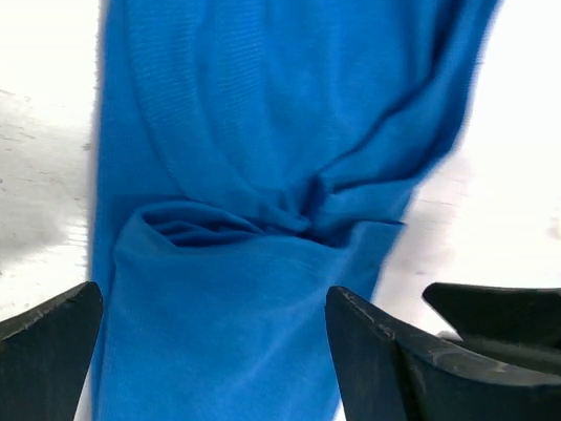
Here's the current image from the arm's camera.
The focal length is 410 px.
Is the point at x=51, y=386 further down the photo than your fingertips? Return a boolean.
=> True
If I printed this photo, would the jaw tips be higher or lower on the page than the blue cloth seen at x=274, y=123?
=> Lower
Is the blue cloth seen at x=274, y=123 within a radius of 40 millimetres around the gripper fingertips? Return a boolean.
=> False
